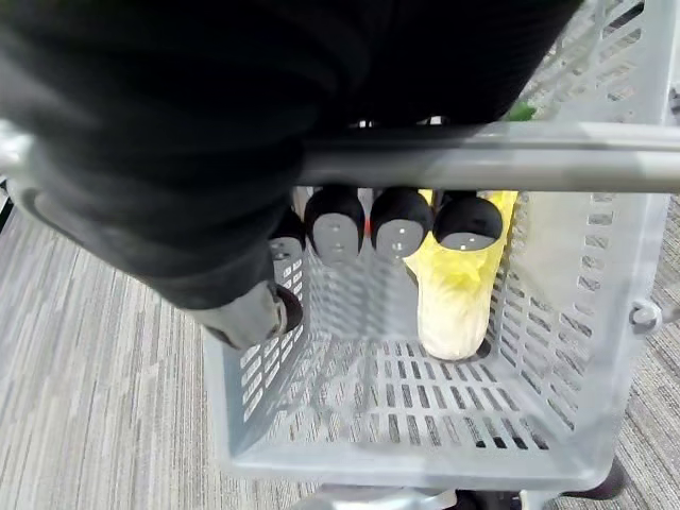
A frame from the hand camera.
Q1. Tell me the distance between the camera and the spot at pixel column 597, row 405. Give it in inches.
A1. Roughly 7.4 inches.

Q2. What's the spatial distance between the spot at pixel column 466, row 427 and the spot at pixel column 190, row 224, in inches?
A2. Roughly 9.8 inches.

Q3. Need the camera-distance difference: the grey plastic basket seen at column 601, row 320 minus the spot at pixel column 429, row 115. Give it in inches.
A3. Roughly 4.0 inches.

